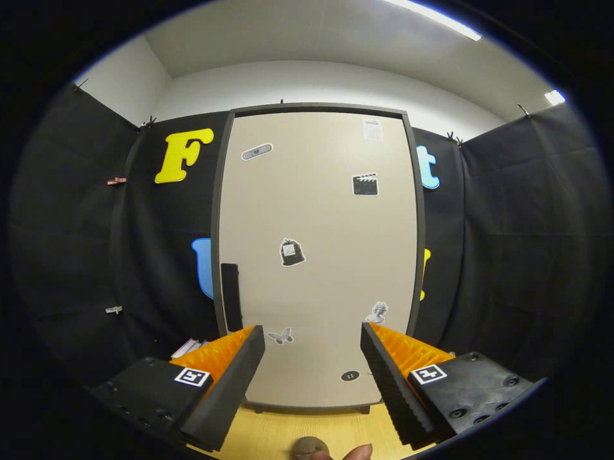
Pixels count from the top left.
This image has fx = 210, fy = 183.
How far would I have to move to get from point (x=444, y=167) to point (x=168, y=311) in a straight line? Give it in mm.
approximately 1553 mm
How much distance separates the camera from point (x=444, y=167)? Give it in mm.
approximately 805 mm
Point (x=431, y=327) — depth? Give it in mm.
approximately 796 mm
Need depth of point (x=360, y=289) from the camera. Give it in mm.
approximately 335 mm
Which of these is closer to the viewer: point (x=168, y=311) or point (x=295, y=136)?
point (x=295, y=136)
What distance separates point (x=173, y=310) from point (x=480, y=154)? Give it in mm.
approximately 1745 mm
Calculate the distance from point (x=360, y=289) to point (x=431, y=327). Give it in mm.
approximately 821 mm
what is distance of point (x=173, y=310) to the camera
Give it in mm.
approximately 790 mm
